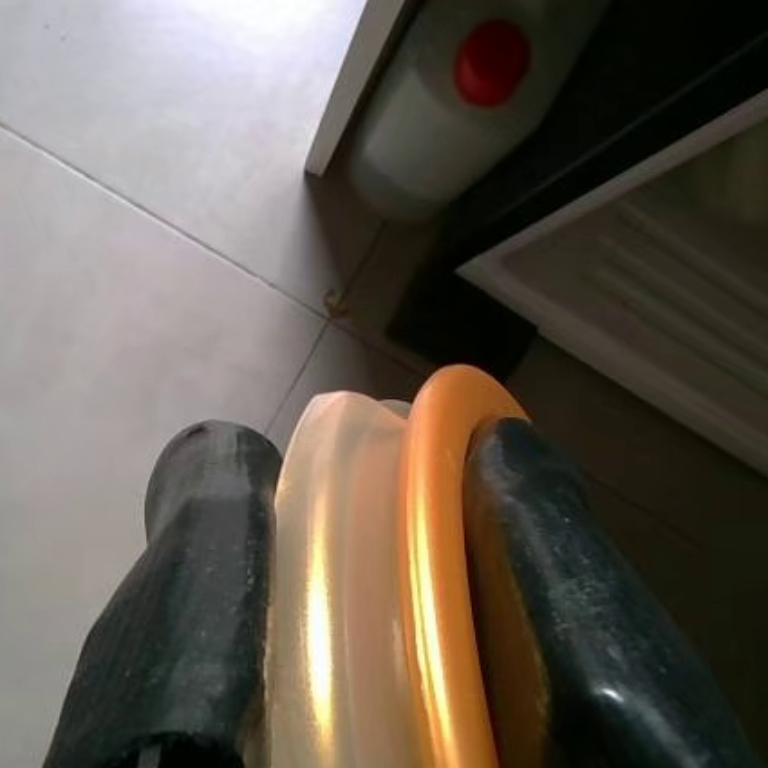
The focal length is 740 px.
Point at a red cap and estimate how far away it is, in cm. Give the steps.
Location: (492, 62)
Edge pixels: (461, 44), (519, 81)
Span in pixels = √((519 - 461)² + (81 - 44)²) = 69 px
True span ≈ 3.8 cm
Depth = focal length × true span / span in pixels = 740 × 3.8 / 69 = 40.8 cm
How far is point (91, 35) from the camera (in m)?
0.611
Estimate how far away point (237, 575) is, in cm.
6.6
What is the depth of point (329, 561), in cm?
7.1
